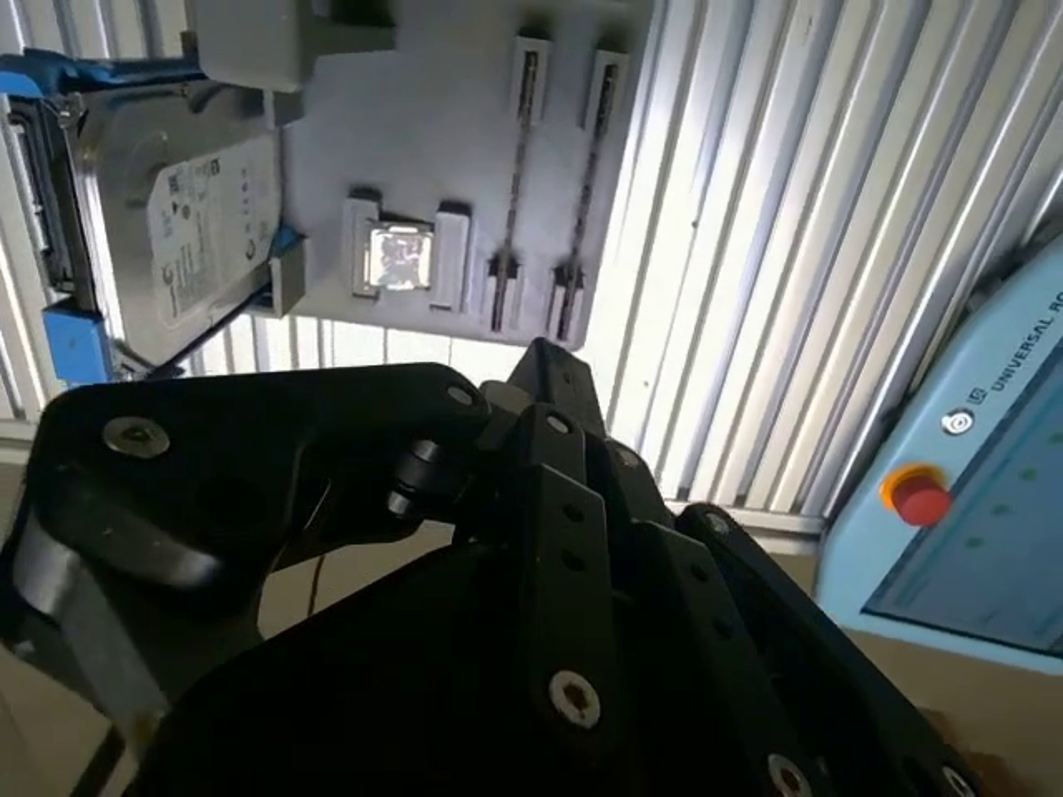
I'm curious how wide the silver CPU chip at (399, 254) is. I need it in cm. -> 3.3 cm
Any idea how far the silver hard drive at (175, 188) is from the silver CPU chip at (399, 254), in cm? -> 12.3 cm
